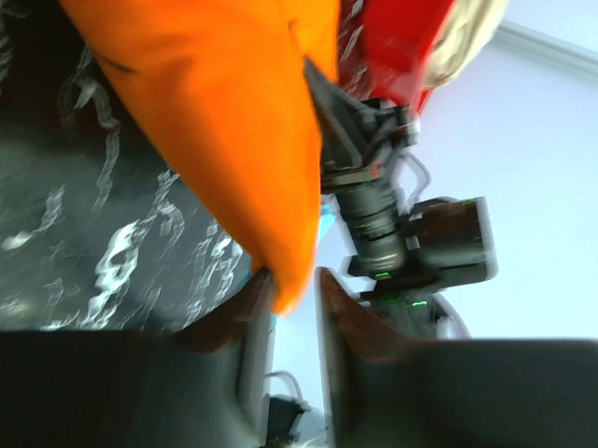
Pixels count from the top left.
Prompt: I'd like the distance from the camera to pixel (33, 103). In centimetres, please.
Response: 11.1

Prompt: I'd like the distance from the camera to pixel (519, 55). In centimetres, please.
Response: 70.9

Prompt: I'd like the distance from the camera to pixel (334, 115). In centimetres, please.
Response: 25.6

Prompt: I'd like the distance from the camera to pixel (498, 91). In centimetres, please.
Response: 72.1

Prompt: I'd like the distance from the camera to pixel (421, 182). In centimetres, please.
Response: 76.1

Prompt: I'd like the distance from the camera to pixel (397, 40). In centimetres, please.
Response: 34.8

